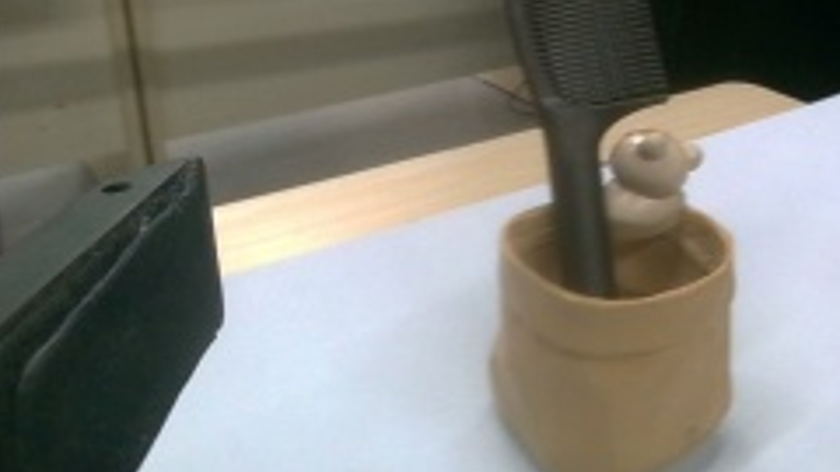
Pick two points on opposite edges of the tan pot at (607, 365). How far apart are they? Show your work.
Real span ≈ 7.4 cm
Edge pixels: (495, 346), (726, 351)
Span in the image = √((726 - 495)² + (351 - 346)²) = 231 px
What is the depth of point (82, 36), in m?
1.236
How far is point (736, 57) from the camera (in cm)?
128.3
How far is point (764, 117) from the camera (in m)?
0.595
